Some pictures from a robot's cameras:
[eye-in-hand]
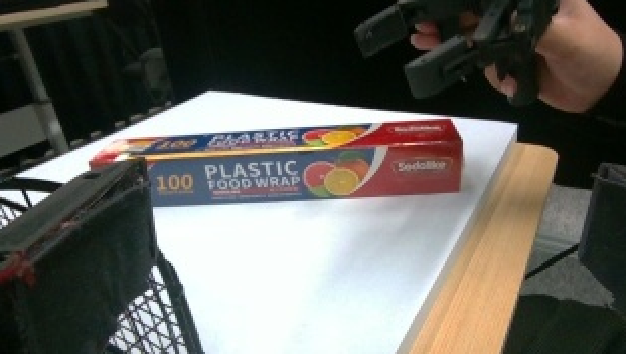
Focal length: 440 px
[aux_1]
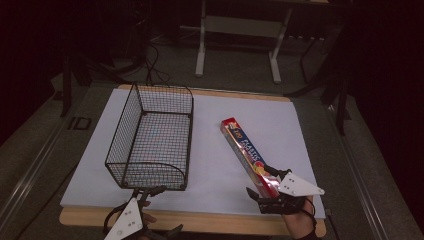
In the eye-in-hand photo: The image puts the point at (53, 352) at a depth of 6.1 cm.
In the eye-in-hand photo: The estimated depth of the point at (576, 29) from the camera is 28.7 cm.
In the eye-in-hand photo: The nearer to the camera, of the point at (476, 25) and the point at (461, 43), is the point at (461, 43).
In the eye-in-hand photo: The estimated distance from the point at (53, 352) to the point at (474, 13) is 32.8 cm.
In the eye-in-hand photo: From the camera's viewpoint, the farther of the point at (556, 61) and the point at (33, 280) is the point at (556, 61).
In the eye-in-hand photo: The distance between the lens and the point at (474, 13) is 31.3 cm.
